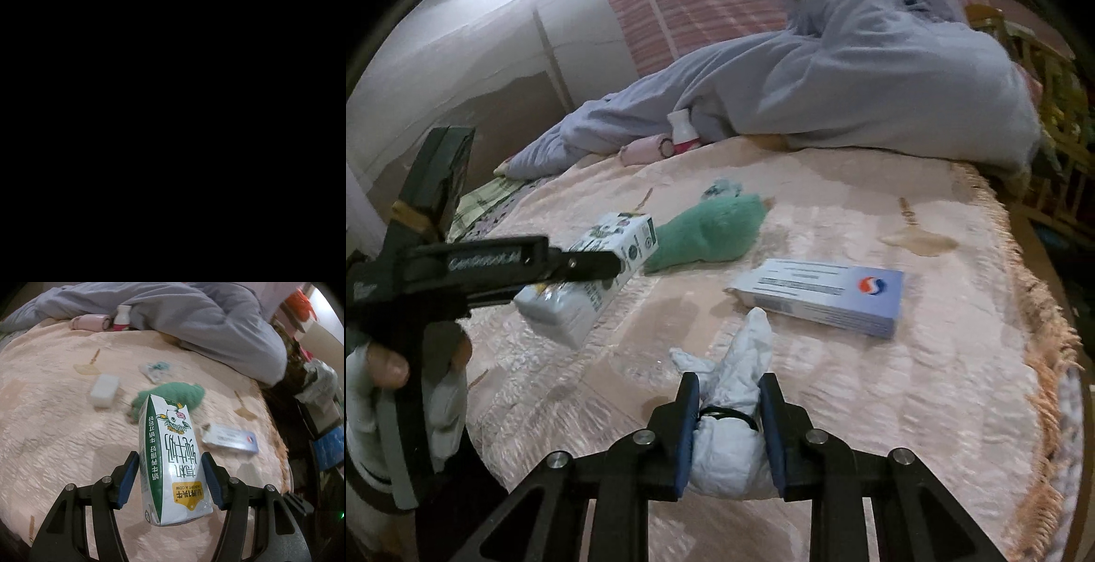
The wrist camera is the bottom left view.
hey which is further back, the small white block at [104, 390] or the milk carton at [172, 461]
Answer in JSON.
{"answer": "small white block"}
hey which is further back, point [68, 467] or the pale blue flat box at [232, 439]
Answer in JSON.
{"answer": "pale blue flat box at [232, 439]"}
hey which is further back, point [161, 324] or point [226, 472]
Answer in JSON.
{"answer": "point [161, 324]"}
